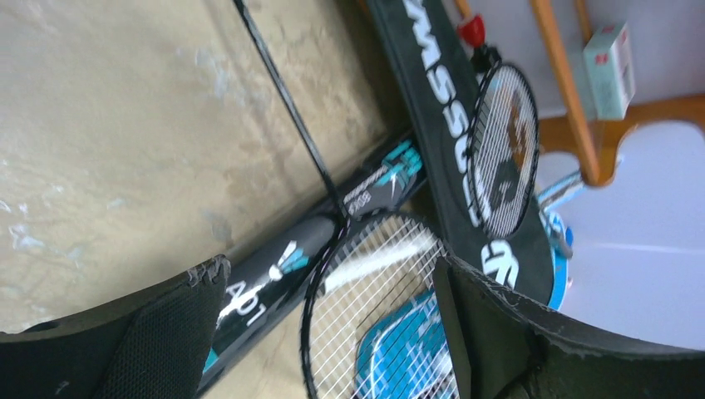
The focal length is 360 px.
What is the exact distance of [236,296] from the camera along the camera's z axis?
0.22 meters

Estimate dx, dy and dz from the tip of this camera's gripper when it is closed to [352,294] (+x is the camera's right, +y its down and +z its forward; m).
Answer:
(0.002, 0.073, 0.233)

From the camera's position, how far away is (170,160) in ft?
0.83

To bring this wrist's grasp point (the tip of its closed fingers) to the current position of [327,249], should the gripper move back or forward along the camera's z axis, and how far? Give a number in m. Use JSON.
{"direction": "forward", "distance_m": 0.123}

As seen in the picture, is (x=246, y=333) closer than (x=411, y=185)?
Yes

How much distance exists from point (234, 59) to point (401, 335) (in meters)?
0.33

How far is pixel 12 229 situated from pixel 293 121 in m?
0.20

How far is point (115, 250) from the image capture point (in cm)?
22.9

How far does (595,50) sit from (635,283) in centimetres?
64.2

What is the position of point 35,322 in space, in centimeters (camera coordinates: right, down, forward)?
(-18.5, 6.8, 20.2)

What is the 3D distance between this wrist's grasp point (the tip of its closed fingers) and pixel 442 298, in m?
0.05

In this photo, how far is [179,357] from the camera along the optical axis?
0.10 m

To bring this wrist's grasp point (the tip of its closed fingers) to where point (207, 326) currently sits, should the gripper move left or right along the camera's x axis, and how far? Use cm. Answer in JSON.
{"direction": "left", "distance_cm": 4.3}

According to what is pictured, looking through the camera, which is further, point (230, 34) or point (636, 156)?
point (636, 156)

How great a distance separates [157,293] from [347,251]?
198mm

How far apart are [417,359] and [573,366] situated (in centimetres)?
40.4

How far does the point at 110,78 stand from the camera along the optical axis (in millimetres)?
227

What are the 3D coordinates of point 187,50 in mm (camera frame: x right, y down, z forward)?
(-125, -112, 260)

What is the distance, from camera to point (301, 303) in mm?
332

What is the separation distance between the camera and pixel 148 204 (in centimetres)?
24.3

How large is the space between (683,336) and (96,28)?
1.04 meters

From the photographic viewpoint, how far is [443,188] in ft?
1.22

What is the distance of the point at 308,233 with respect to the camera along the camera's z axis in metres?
0.27

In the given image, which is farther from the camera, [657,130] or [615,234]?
[615,234]

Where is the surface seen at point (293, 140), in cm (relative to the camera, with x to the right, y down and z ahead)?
(-5.9, -5.7, 32.6)

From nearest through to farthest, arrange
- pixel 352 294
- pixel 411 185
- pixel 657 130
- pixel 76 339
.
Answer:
pixel 76 339 < pixel 411 185 < pixel 352 294 < pixel 657 130

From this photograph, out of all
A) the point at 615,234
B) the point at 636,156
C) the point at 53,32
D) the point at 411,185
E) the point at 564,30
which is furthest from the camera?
the point at 615,234
